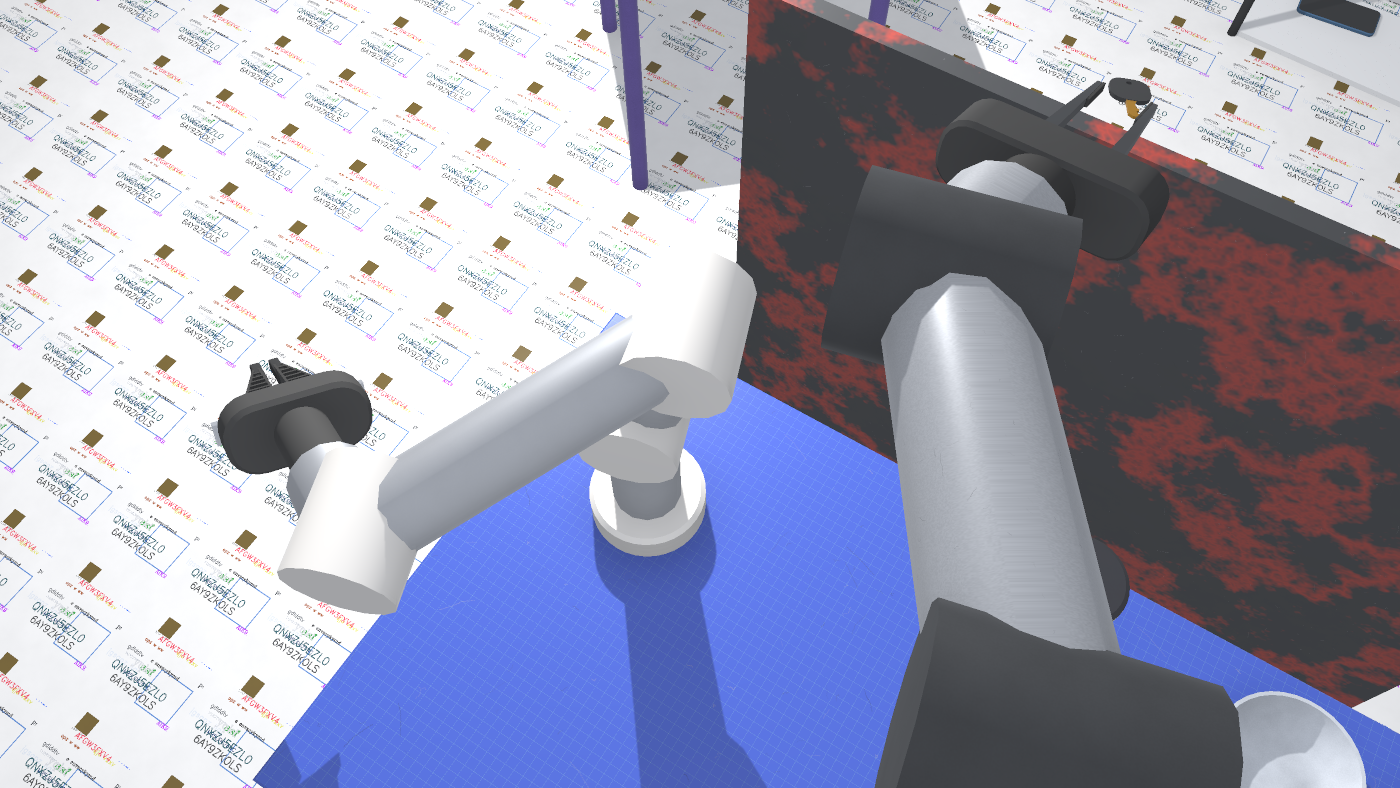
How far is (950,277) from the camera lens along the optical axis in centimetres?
55.8

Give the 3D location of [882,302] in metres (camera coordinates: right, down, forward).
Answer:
(0.090, -0.045, 0.570)

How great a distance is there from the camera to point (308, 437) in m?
0.79

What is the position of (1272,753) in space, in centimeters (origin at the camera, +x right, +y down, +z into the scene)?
(44.9, 28.2, 90.2)

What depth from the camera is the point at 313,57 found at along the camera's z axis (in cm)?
214.3

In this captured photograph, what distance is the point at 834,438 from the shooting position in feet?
3.41

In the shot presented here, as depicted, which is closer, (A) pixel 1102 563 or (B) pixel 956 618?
(B) pixel 956 618

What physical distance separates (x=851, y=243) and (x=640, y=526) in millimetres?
451

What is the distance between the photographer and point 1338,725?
89.0 cm

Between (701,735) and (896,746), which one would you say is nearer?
(896,746)

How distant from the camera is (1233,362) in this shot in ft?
3.51

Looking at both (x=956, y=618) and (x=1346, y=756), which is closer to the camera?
(x=956, y=618)

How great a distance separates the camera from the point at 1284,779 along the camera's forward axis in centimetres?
89.3

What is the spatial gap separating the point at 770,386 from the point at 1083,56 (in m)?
1.02

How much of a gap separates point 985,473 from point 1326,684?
1187mm

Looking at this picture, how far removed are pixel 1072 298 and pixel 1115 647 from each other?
72.8 cm

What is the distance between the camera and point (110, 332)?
6.091 feet
